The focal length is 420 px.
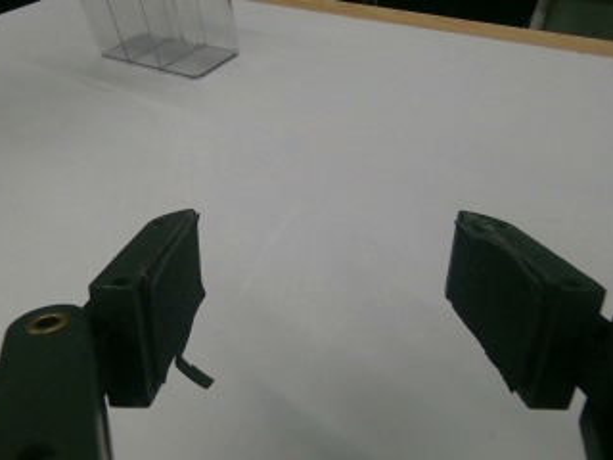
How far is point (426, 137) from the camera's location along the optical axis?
0.857 ft

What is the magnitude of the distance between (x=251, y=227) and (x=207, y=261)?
1.16 inches

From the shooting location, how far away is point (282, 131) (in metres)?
0.275

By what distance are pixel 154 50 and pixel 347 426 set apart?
1.057 ft

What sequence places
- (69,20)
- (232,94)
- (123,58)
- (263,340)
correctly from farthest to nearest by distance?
(69,20) → (123,58) → (232,94) → (263,340)

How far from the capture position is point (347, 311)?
0.572 feet

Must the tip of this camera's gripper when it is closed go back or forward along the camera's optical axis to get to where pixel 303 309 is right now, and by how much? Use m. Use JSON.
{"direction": "forward", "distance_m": 0.064}

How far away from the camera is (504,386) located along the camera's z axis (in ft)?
0.489

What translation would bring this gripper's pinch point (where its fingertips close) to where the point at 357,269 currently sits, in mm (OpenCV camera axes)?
(18, 11, 77)

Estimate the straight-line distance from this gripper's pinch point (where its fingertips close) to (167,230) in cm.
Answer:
4.3

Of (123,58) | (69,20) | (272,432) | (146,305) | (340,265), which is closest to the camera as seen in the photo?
(146,305)

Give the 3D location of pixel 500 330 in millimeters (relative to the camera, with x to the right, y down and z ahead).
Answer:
(38, 20, 82)

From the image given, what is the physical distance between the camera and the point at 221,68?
34.9cm

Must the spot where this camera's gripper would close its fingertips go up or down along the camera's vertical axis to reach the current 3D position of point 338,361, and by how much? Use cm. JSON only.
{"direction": "down", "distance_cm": 4.3}

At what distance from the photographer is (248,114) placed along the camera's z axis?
29.3 centimetres

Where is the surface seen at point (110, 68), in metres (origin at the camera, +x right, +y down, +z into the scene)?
(-0.175, -0.144, 0.362)

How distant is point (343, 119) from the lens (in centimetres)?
28.1

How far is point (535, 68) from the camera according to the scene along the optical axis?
12.47 inches

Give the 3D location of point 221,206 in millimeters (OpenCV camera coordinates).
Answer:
(-47, -13, 225)

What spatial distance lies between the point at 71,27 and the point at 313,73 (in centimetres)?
29.9

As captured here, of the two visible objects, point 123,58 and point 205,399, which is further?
point 123,58

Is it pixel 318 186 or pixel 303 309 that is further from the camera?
pixel 318 186

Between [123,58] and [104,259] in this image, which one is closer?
[104,259]

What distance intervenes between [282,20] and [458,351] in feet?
1.244

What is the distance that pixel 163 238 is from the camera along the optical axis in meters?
0.084

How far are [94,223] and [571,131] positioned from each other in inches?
11.16

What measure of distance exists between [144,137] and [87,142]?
0.129ft
